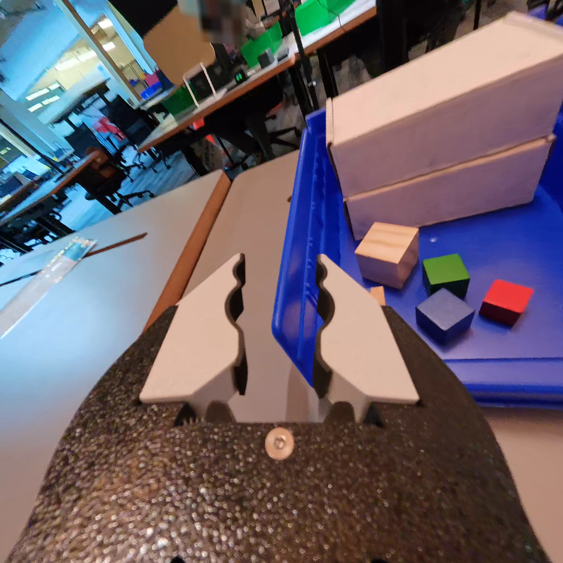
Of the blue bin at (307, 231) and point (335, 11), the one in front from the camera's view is the blue bin at (307, 231).
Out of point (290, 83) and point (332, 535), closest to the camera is point (332, 535).
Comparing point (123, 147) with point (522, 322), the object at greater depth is point (123, 147).
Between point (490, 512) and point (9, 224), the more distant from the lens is point (9, 224).
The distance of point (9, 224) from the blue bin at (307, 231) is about 394.7 cm.
